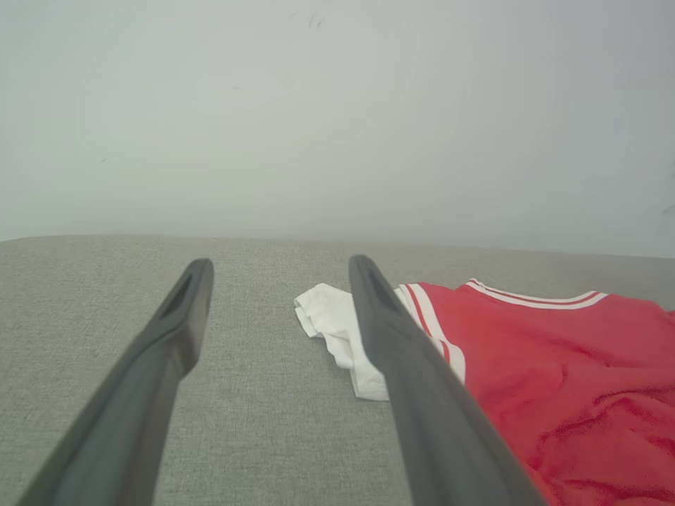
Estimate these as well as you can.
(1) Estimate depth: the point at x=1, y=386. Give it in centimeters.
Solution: 19.7 cm.
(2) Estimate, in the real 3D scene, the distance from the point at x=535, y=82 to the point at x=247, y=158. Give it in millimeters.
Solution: 462 mm.
